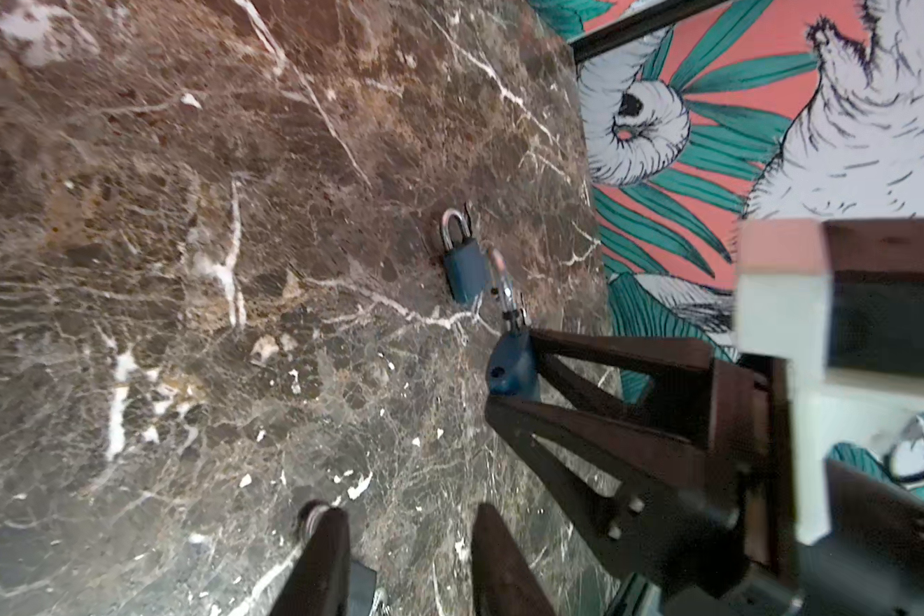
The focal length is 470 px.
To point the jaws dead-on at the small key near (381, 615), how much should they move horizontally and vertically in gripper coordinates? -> 1.1 cm left, then 21.6 cm down
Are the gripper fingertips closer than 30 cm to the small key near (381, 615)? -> Yes
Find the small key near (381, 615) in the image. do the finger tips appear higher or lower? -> Higher
